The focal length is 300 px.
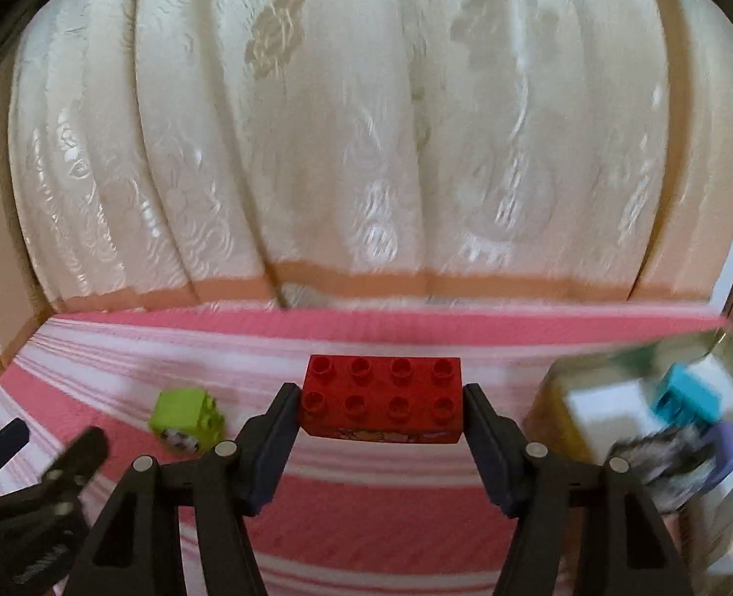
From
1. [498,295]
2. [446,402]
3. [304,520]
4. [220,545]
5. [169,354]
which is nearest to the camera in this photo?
[220,545]

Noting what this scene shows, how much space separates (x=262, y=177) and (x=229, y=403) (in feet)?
0.65

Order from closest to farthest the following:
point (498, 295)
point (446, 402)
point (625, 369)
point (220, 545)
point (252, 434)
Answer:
1. point (220, 545)
2. point (252, 434)
3. point (446, 402)
4. point (625, 369)
5. point (498, 295)

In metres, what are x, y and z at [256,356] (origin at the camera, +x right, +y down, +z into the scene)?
(-0.093, 0.049, 0.241)

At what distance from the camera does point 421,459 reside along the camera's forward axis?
0.16 meters

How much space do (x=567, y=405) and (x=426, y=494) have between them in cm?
8.8

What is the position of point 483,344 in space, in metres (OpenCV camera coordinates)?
(0.098, 0.039, 0.240)

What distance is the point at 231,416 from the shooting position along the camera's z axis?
0.613ft

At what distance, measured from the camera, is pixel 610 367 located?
157 mm

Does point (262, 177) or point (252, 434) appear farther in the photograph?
point (262, 177)

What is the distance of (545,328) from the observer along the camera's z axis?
252mm

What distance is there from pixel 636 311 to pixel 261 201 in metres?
0.45

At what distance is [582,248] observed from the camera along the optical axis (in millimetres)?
259

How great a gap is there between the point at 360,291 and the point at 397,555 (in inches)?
8.86

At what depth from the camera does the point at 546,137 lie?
19.2 centimetres

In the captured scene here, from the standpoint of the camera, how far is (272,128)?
22.8 cm

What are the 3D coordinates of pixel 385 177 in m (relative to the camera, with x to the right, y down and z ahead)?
(0.014, -0.093, 0.222)

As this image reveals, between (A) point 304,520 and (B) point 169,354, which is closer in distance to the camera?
(A) point 304,520

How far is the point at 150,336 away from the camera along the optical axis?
0.27 metres

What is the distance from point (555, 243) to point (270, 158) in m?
0.28

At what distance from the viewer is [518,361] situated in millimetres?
220

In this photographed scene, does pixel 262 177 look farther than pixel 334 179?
Yes

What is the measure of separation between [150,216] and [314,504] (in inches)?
11.41
